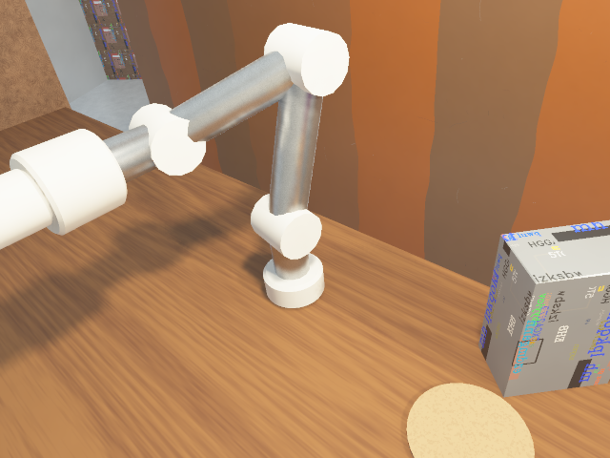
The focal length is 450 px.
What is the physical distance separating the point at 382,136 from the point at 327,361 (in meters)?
0.50

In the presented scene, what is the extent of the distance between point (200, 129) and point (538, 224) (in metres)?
0.56

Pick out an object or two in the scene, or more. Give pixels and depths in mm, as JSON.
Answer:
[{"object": "box", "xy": [549, 310], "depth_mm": 353}]

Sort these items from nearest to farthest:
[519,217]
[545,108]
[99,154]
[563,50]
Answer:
[99,154] → [563,50] → [545,108] → [519,217]

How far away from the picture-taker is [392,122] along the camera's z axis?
0.81 metres

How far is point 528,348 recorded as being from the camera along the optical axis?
14.98 inches

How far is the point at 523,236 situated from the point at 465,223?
1.495 feet

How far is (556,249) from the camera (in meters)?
0.36

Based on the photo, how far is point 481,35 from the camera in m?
0.63

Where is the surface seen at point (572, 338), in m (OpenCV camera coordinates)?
(0.223, 0.091, 0.377)

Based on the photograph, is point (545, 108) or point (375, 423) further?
point (545, 108)

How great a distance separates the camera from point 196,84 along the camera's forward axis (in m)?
1.17

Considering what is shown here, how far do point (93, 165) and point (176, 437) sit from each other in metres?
0.26

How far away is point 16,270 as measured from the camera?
65.3 cm

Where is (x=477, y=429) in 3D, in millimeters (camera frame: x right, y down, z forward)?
(151, 176, 397)

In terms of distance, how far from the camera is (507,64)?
63.0 centimetres

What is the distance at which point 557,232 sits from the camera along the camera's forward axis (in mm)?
376

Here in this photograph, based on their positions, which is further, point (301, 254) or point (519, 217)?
point (519, 217)
